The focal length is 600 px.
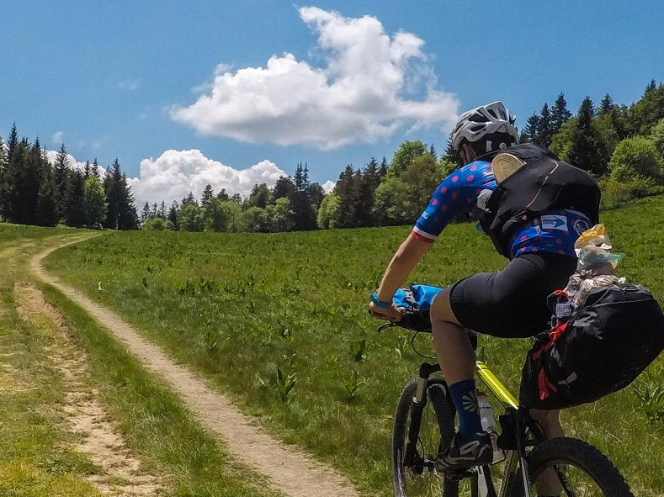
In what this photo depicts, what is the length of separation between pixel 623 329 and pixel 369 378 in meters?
7.77

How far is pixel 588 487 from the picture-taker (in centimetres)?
319

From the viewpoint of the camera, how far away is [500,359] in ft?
37.7

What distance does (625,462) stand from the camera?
21.6 ft

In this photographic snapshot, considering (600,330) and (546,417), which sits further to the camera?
(546,417)

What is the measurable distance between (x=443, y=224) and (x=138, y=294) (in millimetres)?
17725

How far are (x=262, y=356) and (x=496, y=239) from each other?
26.8 ft

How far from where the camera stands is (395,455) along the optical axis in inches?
220

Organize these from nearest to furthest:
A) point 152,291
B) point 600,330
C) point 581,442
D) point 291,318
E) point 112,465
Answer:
point 600,330 < point 581,442 < point 112,465 < point 291,318 < point 152,291

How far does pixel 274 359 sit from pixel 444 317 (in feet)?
25.0

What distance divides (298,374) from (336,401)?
1464mm

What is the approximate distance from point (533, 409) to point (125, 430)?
17.6ft

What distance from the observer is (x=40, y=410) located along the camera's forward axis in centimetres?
784

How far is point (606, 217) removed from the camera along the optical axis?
47.3 m

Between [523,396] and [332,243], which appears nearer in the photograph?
[523,396]

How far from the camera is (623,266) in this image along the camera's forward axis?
1023 inches

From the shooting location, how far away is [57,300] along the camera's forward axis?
17.6m

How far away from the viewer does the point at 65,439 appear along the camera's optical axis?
6922 millimetres

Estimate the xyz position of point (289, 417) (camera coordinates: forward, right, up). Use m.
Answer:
(8.32, -0.57, -2.27)

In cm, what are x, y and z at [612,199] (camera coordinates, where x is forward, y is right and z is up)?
(6052, 2869, 499)

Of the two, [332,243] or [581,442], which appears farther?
[332,243]

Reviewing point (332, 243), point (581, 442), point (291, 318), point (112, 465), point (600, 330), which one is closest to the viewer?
point (600, 330)

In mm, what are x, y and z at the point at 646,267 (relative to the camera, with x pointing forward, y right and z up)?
(25730, 13635, -836)
